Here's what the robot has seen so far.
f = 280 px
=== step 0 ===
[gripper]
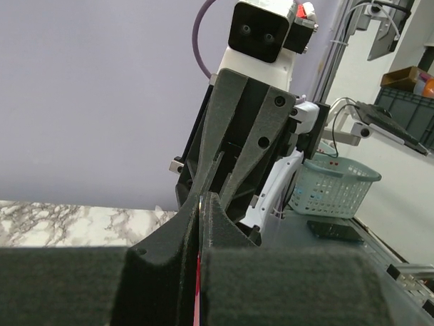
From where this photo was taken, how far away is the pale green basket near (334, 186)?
About 880 millimeters from the camera.
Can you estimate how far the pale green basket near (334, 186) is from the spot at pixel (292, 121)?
Approximately 733 millimeters.
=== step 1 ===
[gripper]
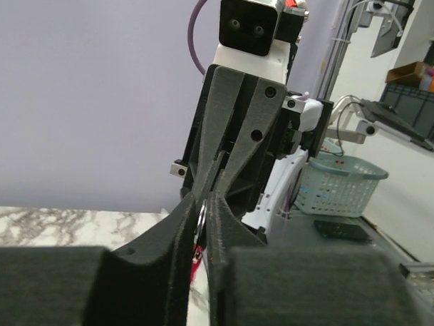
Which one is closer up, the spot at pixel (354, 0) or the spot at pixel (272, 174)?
The spot at pixel (272, 174) sits closer.
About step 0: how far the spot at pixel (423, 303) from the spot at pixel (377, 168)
They're about 2209 millimeters apart.
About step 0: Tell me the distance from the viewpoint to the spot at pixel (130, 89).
The depth is 655 millimeters.
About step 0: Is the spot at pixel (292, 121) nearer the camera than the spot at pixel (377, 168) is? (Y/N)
Y
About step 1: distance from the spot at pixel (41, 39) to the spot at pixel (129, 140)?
Around 279 millimeters, point to point.
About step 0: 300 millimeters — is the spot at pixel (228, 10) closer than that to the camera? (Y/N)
N
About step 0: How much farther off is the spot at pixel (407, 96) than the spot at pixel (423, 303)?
1697 millimeters behind.
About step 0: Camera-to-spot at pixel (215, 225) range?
Approximately 95 millimeters.
